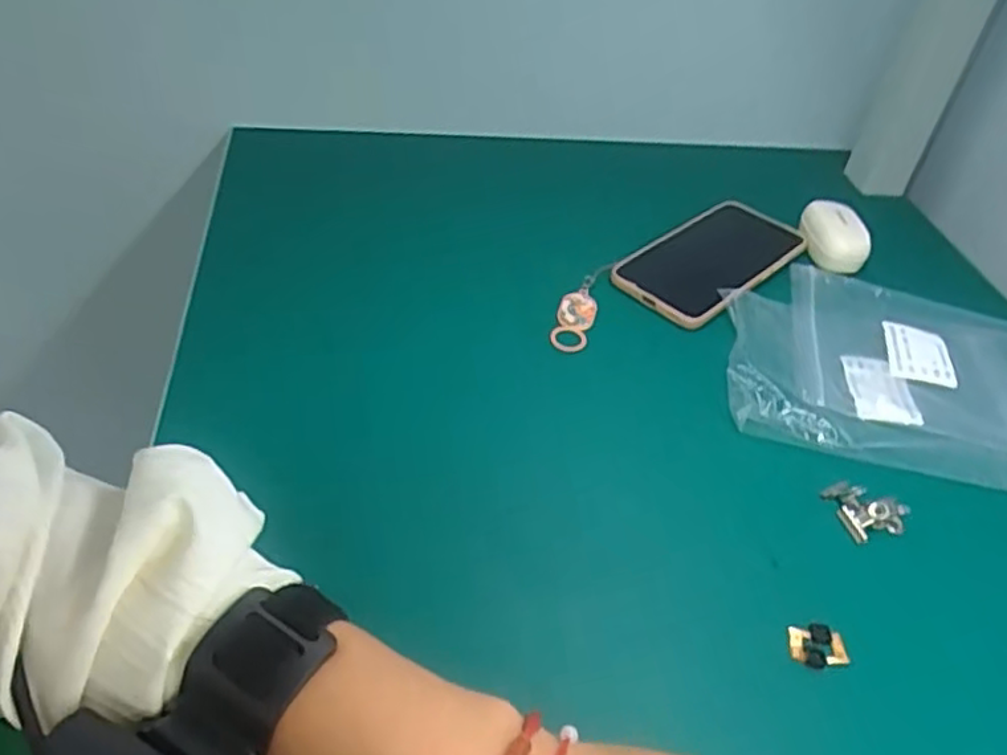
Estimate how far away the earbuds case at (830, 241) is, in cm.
60.6
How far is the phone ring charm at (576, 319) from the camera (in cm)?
52.7
